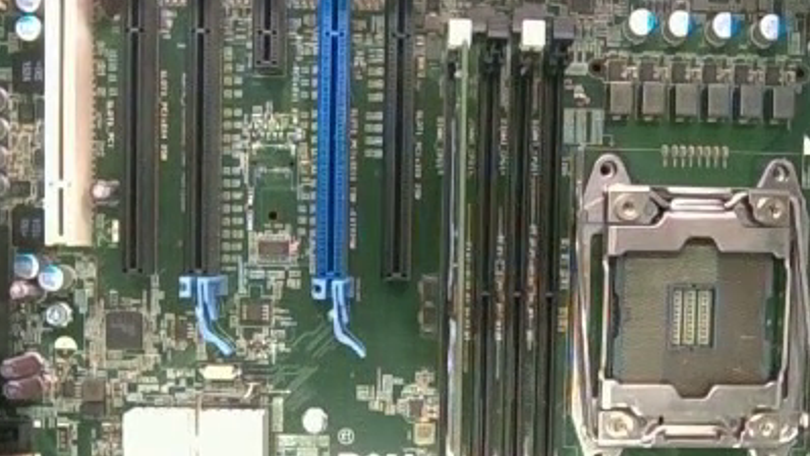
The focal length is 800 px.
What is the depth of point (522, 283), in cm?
25.8
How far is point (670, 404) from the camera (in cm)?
25.7
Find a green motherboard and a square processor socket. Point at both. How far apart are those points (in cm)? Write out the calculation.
Green motherboard: pixel (253, 416), depth: about 25.2 cm
Square processor socket: pixel (697, 336), depth: about 25.9 cm
Gap across the image: about 14.4 cm
Depth gap = 25.9 - 25.2 = 0.7 cm
Total distance = sqrt(gap across the image^2 + depth gap^2) = sqrt(14.4^2 + 0.7^2) = 14.4 cm
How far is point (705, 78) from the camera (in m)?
0.26
